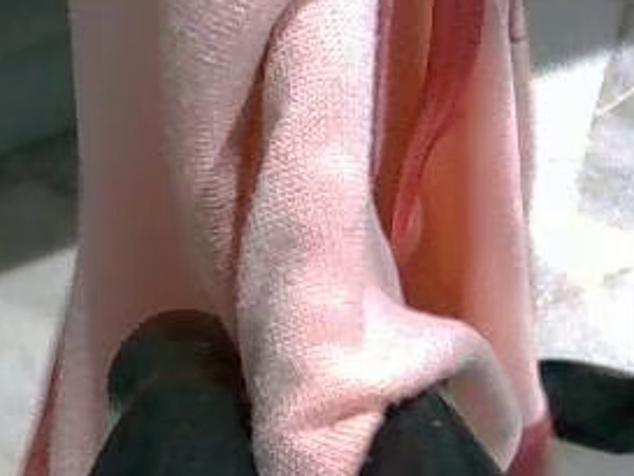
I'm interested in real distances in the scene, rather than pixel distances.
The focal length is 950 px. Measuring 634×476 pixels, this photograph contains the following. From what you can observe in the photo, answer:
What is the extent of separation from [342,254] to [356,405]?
0.011m

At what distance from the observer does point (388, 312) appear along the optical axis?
0.251 feet

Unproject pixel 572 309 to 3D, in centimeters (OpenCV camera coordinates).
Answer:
(21.1, 6.1, 81.2)

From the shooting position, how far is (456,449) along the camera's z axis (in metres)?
0.068

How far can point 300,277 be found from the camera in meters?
0.069

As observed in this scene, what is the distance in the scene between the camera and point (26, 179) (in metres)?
0.922

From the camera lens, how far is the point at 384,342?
73mm

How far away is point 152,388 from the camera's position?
73 mm

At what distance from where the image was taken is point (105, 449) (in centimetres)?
6.8

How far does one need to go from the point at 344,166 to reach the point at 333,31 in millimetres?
10

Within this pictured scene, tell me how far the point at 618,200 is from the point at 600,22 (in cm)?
18.0

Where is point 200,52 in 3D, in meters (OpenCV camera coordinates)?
(-0.009, -0.014, 0.074)

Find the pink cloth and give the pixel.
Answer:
(323, 307)

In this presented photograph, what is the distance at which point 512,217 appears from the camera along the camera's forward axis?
143 mm
